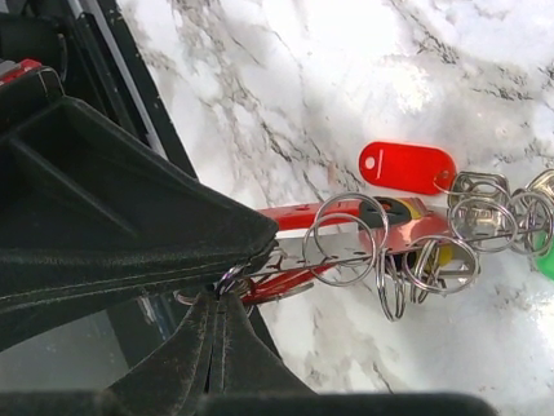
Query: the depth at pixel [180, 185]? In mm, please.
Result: 144
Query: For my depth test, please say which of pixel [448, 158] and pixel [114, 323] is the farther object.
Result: pixel [114, 323]
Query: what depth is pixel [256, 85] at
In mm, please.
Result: 304
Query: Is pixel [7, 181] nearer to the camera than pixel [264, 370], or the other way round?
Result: pixel [264, 370]
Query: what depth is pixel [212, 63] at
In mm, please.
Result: 324
